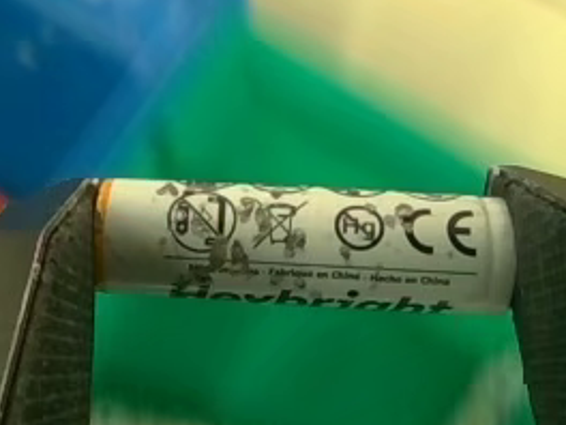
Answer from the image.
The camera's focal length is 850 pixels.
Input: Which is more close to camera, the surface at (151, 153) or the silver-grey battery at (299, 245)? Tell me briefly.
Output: I'd say the silver-grey battery at (299, 245).
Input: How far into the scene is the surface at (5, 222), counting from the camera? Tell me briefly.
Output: 8.0 centimeters.
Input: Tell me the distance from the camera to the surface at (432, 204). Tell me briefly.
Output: That's 10.0 centimeters.
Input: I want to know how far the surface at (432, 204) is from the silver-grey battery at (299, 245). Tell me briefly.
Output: Roughly 1.6 centimeters in a straight line.
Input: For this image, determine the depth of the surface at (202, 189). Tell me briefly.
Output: 9.6 centimeters.
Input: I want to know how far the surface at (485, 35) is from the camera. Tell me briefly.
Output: Looks like 24.4 centimeters.
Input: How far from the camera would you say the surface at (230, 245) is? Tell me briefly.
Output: Around 9.6 centimeters.
